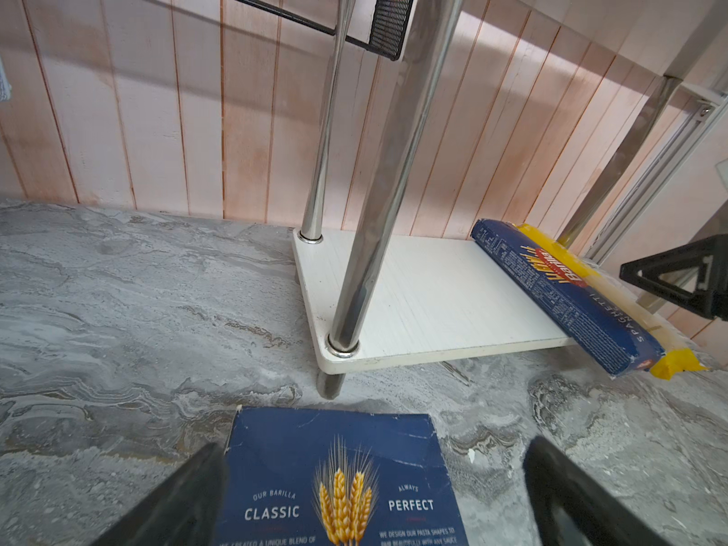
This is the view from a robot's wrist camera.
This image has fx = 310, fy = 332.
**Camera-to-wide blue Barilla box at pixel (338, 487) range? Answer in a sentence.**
It's about 17.3 centimeters away.

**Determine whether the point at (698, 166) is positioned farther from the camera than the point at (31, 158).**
yes

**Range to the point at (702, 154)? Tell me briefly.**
60.2 centimeters, roughly.

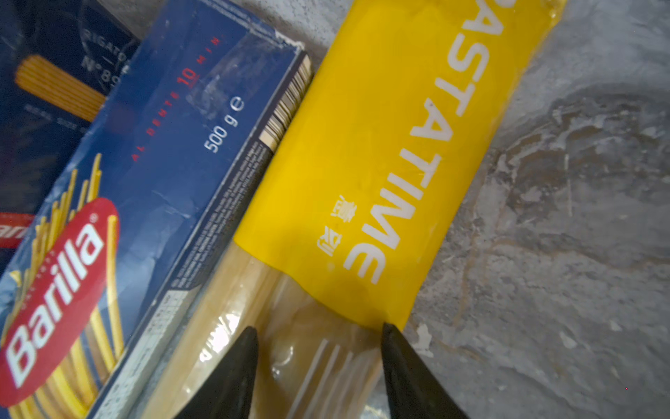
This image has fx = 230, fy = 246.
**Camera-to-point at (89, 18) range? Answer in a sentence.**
It's about 9.5 centimeters away.

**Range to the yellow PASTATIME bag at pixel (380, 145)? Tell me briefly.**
9.0 centimeters, roughly.

